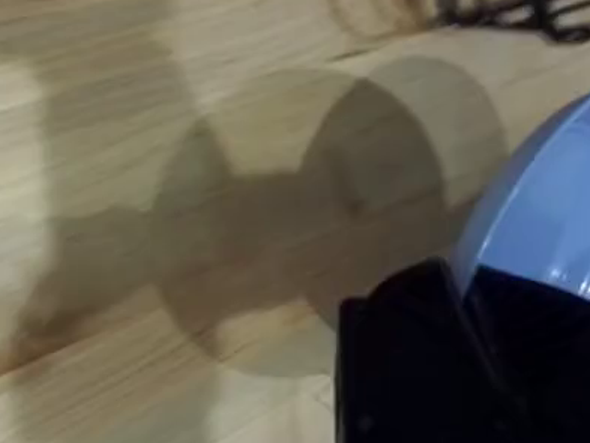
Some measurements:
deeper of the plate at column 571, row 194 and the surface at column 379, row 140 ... the surface at column 379, row 140
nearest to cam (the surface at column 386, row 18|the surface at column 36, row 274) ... the surface at column 36, row 274
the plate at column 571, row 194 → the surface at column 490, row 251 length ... 4.7 cm
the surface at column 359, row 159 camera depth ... 32.0 cm
